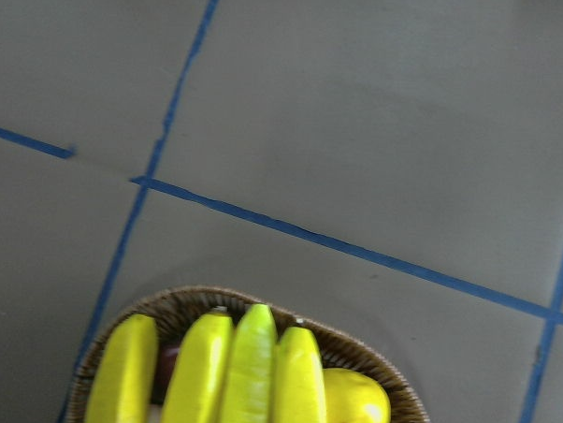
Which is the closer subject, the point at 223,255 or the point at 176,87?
the point at 223,255

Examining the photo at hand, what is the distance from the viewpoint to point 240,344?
0.32 metres

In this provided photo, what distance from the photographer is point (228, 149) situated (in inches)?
17.21

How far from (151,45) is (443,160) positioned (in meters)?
0.32

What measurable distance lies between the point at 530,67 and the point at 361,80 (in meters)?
0.16

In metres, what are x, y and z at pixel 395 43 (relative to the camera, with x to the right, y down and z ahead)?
(0.114, -0.169, 0.435)

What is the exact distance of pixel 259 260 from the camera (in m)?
0.42

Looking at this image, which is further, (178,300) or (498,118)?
(498,118)

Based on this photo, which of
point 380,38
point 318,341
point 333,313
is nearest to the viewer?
point 318,341

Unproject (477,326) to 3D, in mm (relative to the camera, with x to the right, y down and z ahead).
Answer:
(177, 104, 390)

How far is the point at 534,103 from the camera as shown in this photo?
0.41m

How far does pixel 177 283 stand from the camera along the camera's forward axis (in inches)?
16.68

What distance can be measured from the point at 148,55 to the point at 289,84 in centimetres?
15.6

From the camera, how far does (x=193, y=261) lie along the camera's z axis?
0.42 metres

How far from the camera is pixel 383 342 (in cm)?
39.6

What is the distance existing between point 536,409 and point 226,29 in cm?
46.7

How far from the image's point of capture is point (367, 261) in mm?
408

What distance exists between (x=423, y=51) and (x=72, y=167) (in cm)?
37.7

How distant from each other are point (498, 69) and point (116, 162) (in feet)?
1.29

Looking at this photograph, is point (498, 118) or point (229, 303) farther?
point (498, 118)

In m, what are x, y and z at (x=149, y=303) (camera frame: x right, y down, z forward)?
(-0.116, 0.081, 0.380)

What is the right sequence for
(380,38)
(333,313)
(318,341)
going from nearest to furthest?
(318,341)
(333,313)
(380,38)

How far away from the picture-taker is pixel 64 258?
439 mm
